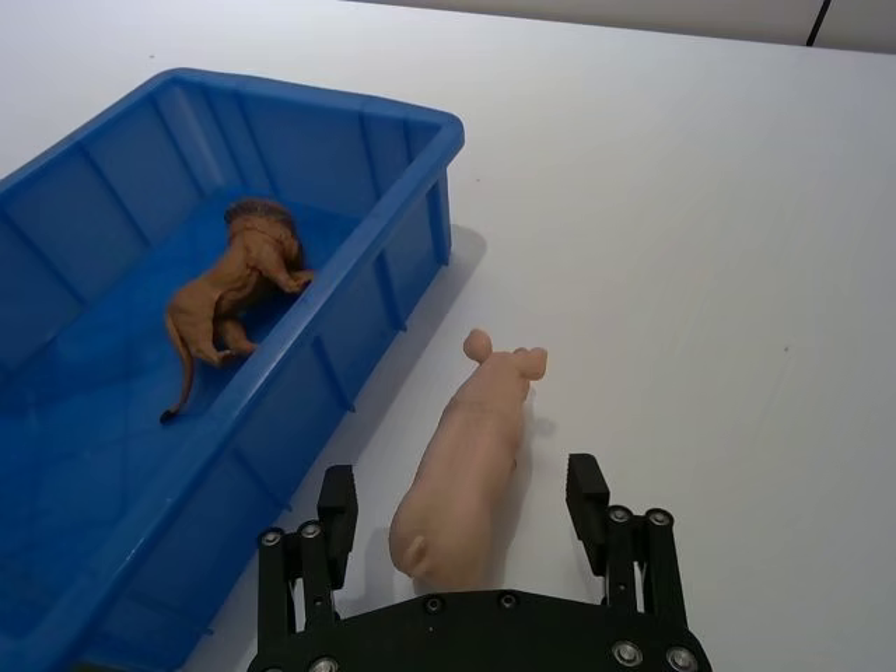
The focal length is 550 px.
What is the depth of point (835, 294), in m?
0.257
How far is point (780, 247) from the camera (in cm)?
27.8
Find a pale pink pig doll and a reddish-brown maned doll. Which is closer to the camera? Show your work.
Pale pink pig doll: pixel (468, 457), depth ≈ 17.1 cm
Reddish-brown maned doll: pixel (230, 286), depth ≈ 24.8 cm
Comparison: 17.1 < 24.8
Closer: pale pink pig doll
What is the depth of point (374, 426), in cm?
23.4
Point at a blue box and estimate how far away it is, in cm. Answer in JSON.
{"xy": [322, 105], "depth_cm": 26.3}
